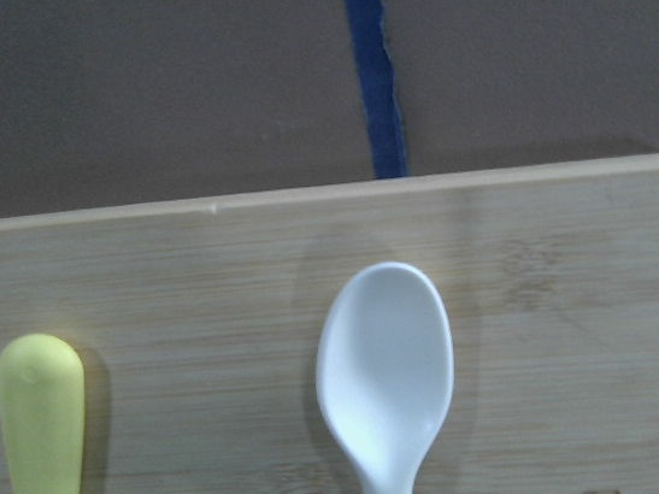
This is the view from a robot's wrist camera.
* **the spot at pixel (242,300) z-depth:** 14.7 cm
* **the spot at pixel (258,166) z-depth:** 15.5 cm
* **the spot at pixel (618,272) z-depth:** 13.5 cm
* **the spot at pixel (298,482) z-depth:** 15.5 cm
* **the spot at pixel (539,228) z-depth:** 13.5 cm
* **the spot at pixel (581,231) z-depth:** 13.4 cm
